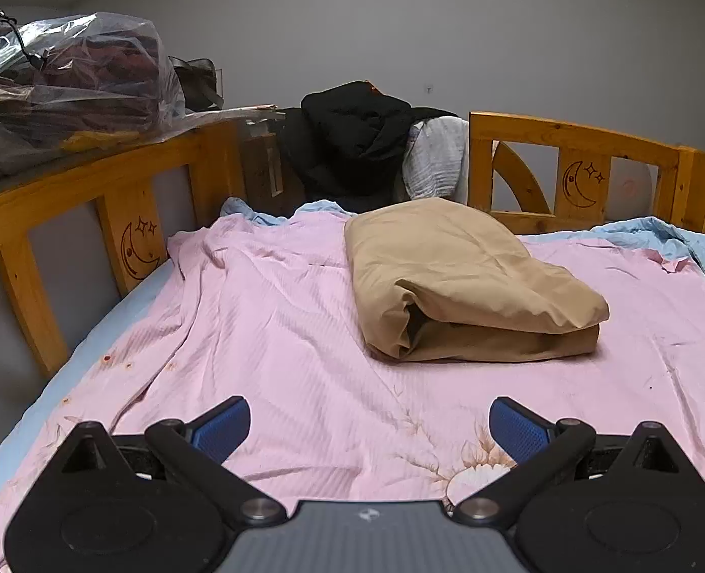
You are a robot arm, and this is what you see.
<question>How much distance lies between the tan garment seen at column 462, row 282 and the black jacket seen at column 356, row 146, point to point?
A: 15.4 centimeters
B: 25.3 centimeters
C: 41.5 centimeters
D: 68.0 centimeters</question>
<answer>D</answer>
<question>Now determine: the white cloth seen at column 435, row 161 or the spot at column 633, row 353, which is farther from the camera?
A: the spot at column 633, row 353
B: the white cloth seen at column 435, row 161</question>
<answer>B</answer>
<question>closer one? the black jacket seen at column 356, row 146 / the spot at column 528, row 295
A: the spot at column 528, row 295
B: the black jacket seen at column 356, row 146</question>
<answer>A</answer>
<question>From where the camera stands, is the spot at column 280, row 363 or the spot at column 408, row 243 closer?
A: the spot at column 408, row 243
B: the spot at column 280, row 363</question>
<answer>B</answer>
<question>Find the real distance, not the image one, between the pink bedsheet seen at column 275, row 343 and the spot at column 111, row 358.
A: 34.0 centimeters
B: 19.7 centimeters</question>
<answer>B</answer>
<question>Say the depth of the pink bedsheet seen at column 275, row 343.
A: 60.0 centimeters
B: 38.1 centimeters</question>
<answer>B</answer>
